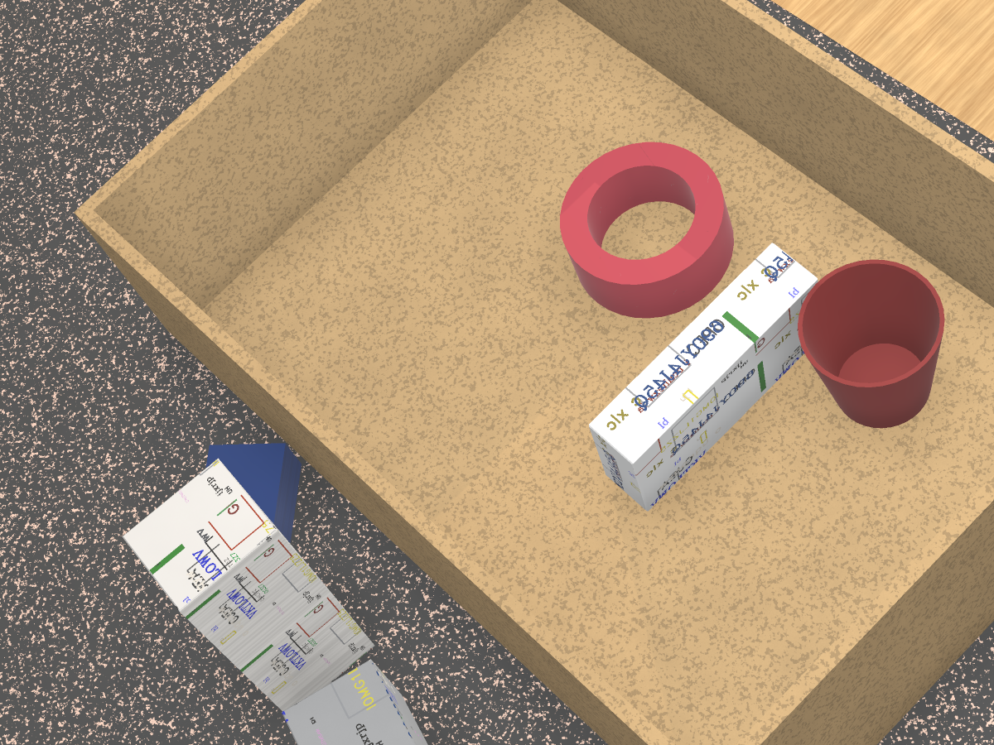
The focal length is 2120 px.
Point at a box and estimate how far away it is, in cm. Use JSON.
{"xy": [704, 379], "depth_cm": 134.5}
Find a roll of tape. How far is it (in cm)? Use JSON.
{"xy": [628, 189], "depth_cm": 150.8}
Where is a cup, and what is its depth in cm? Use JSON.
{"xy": [874, 339], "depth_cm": 142.2}
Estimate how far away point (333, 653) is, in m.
1.39
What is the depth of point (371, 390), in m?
1.51
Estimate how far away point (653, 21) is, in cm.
150.8
